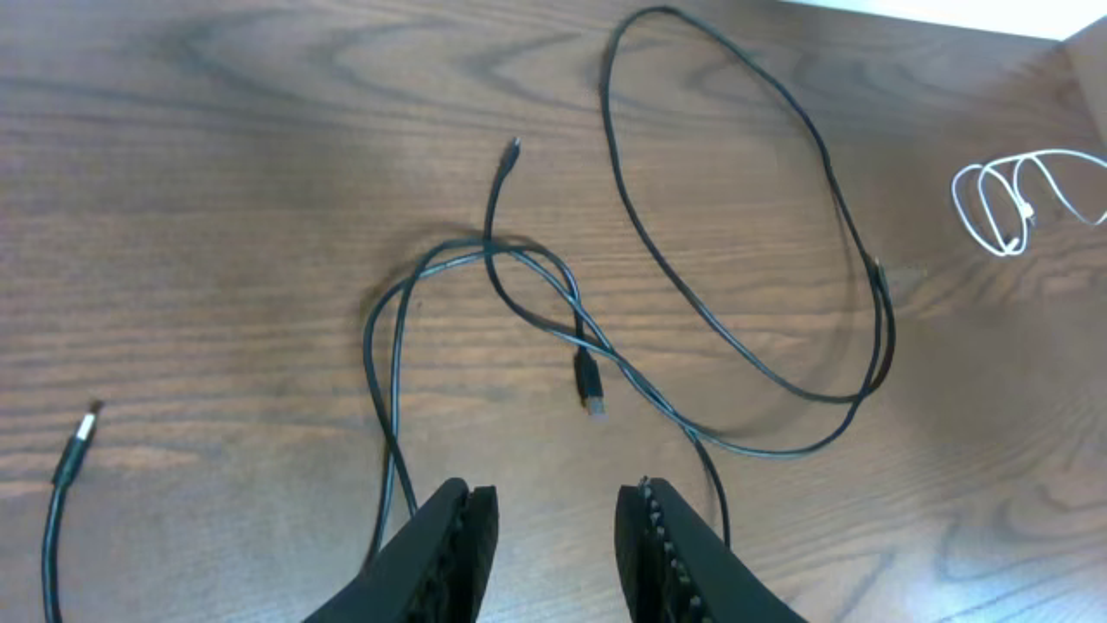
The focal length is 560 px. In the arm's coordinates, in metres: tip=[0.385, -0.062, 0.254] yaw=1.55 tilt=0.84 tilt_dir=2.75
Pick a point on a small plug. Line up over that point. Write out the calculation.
Small plug: at (590, 386)
Going straight down, the gripper lands at: (385, 494)
Error right in the picture ≈ 0.129 m
Error up in the picture ≈ 0.072 m
Picture right, in the arm's axes = (cos(yaw), sin(yaw)) = (cos(1.55), sin(1.55)) = (0.021, 1.000)
Picture up, in the arm's axes = (-sin(yaw), cos(yaw)) = (-1.000, 0.021)
Move = error right · picture right + error up · picture up = 0.129 · (0.021, 1.000) + 0.072 · (-1.000, 0.021) = (-0.069, 0.131) m
New position = tip + move = (0.385, -0.062) + (-0.069, 0.131) = (0.316, 0.069) m
Distance to move = √((-0.069)² + 0.131²) = 0.148 m
Lined up before moving (within 0.02 m)? 0.148 ≥ 0.02, so no
